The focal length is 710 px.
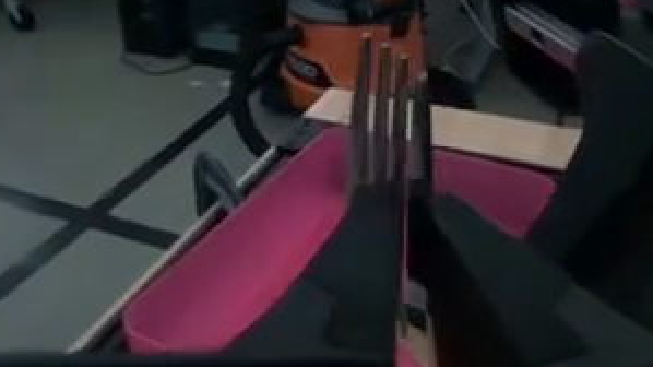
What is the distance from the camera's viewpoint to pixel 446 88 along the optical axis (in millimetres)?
2564

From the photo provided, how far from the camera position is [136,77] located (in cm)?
281.6

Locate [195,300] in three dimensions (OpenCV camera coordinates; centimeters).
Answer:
(-7.9, 7.1, 44.8)

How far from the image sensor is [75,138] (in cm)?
242.2

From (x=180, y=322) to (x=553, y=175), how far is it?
13.20 inches

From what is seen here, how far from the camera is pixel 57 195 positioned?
7.036 feet

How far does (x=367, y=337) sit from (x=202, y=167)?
1.777 ft

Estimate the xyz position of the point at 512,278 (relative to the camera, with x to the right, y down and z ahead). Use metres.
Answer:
(0.020, 0.010, 0.077)

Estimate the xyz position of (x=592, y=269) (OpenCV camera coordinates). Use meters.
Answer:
(0.055, 0.018, 0.145)

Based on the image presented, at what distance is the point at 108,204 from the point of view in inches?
82.45

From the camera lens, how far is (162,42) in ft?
9.62

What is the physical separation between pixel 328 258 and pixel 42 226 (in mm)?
2082

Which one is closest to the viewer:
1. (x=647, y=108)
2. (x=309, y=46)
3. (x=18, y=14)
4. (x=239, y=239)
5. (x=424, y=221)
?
(x=424, y=221)

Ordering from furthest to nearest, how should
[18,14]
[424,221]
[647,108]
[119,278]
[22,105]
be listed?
[18,14]
[22,105]
[119,278]
[647,108]
[424,221]

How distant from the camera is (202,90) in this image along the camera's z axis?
8.901ft

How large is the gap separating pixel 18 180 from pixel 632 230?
7.552 feet

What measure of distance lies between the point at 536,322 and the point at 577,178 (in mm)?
89

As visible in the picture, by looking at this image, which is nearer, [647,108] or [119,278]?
[647,108]

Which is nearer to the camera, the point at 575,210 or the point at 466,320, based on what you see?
the point at 466,320

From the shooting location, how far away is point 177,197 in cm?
211.9

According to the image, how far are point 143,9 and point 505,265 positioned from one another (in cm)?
301.4

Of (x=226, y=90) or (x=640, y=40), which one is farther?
(x=226, y=90)

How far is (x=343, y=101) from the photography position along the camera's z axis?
72.7cm
